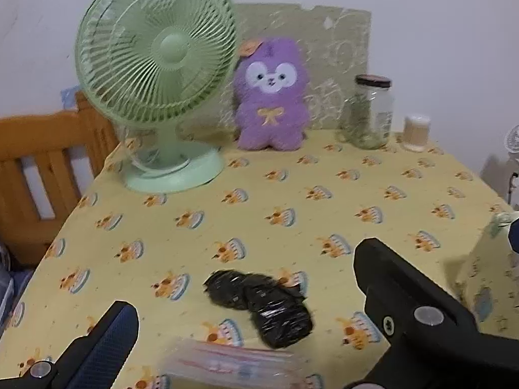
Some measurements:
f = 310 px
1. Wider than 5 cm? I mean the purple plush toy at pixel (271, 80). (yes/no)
Yes
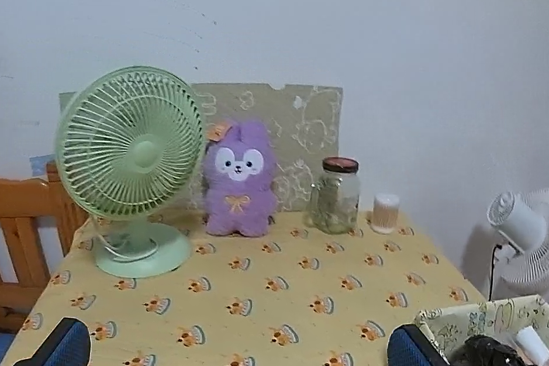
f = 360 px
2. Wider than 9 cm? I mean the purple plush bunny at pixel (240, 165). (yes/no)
Yes
